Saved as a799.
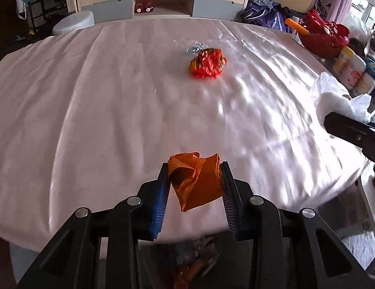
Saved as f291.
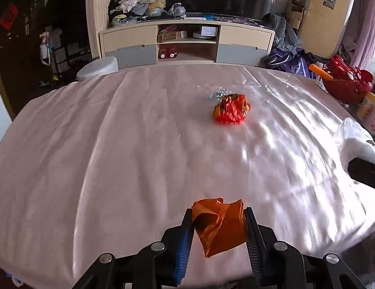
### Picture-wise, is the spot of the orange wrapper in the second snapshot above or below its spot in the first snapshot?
below

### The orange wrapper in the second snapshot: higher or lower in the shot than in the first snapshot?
lower

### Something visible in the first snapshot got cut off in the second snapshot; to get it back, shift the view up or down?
down

